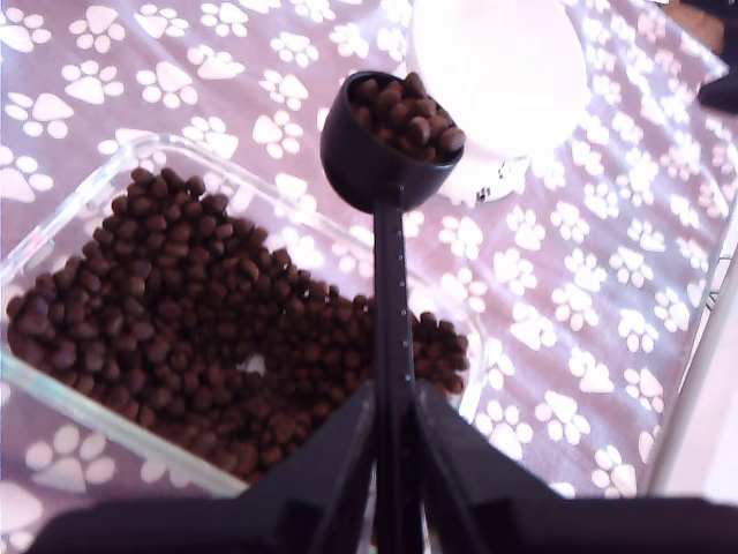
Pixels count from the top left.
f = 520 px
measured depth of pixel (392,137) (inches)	6.6
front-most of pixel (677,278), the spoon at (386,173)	spoon at (386,173)
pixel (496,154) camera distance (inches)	12.5
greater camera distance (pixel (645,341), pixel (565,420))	pixel (645,341)
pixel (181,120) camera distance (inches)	12.2
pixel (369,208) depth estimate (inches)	6.7
